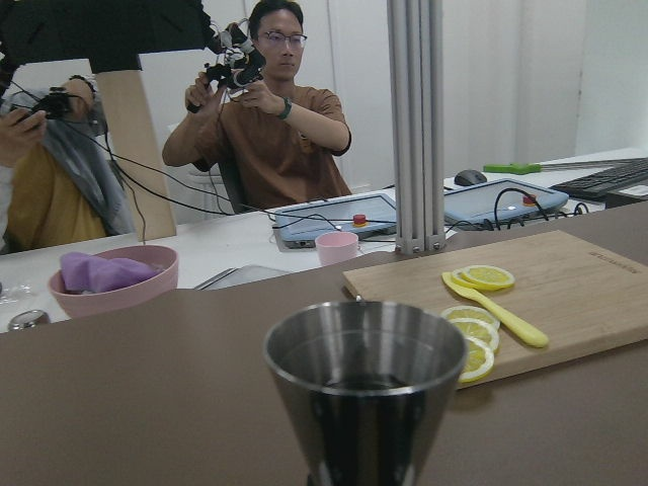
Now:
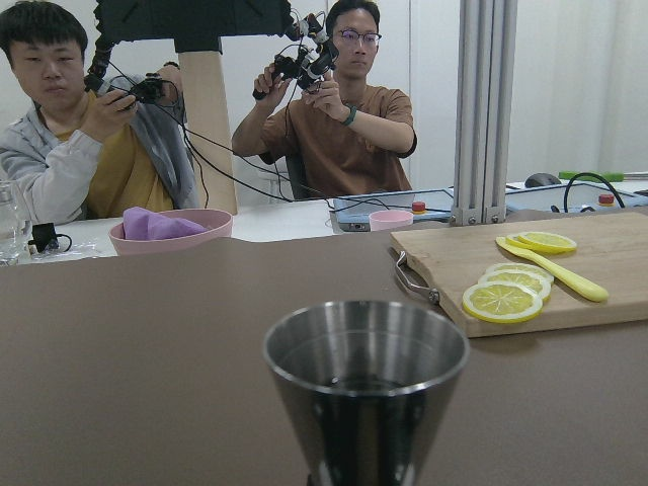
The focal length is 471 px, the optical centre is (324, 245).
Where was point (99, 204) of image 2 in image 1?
[22, 233]
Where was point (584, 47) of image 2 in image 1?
[496, 33]
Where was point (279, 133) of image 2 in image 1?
[212, 139]
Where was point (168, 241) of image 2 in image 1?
[116, 293]
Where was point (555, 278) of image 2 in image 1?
[500, 323]
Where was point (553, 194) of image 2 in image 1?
[481, 194]
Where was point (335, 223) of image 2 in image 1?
[279, 240]
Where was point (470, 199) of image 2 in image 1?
[412, 228]
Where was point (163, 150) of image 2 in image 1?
[84, 168]
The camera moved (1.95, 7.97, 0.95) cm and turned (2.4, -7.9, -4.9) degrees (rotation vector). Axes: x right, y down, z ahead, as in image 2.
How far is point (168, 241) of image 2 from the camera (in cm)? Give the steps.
Match in image 1: (116, 293)
Lens distortion: small
Without the rotation = (116, 293) rotated by (-2.4, 7.9, 4.9) degrees = (185, 296)
Disparity in y = 296 - 241 = 55 px
Pixels from centre = 296 - 245 = 51 px
Depth = (focal length * move down - pixels from centre * move ahead) / disparity = (471 * 7.97 - 51 * 0.95) / 55 = (3753.87 - 48.45) / 55 = 3705.42 / 55 = 67.4 cm
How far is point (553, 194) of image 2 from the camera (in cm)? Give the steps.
Match in image 1: (481, 194)
Lens distortion: small
Without the rotation = (481, 194) rotated by (-2.4, 7.9, 4.9) degrees = (560, 229)
Disparity in y = 229 - 194 = 35 px
Pixels from centre = 229 - 245 = -16 px
Depth = (focal length * move down - pixels from centre * move ahead) / disparity = (471 * 7.97 - (-16) * 0.95) / 35 = (3753.87 - (-15.2)) / 35 = 3769.07 / 35 = 107.7 cm
